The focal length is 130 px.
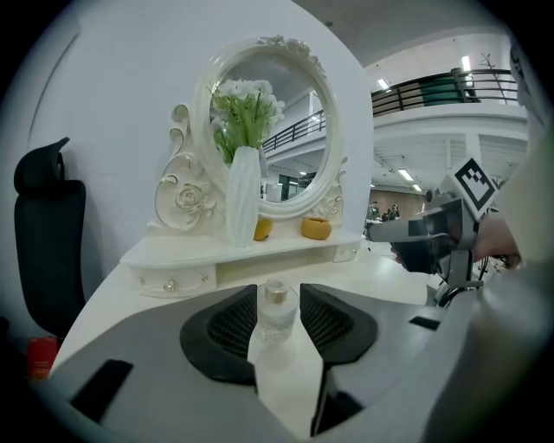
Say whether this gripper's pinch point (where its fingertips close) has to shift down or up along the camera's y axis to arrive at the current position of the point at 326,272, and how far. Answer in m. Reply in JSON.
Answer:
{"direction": "down", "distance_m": 0.105}

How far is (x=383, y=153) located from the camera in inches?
109.18

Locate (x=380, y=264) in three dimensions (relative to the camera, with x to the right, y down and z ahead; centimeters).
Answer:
(42.2, 17.9, 44.1)

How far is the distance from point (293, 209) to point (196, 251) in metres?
0.294

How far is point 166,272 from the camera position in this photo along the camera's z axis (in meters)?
0.180

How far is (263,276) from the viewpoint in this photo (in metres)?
0.323

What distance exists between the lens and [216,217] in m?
0.321

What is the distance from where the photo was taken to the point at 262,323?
0.146 meters

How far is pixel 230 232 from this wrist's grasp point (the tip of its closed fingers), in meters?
0.188

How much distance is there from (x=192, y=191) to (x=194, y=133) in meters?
0.137

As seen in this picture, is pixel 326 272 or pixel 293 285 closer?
pixel 293 285

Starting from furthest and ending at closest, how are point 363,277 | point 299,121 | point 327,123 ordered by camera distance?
point 299,121
point 327,123
point 363,277

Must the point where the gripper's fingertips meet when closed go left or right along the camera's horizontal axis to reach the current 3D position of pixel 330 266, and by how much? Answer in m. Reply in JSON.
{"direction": "right", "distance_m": 0.169}

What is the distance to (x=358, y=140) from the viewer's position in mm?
561

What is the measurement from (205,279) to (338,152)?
611mm

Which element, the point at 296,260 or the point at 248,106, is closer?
the point at 248,106

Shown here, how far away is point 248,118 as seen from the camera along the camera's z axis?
0.696ft

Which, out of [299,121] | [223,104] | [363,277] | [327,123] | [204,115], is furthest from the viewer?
[299,121]

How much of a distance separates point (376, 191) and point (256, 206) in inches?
243.77

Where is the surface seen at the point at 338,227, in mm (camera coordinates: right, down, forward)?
(275, 28, 554)

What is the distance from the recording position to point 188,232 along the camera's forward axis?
28.8cm

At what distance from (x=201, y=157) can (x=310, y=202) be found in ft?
1.151

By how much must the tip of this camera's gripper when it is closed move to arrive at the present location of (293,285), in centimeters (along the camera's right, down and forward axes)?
(3.3, 10.7, 19.5)

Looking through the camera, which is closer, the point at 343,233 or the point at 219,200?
the point at 219,200

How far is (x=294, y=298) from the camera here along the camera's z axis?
0.531 feet

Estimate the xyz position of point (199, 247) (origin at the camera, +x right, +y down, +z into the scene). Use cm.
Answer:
(-16.5, 5.5, 24.9)

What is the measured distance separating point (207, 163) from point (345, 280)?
0.480 meters
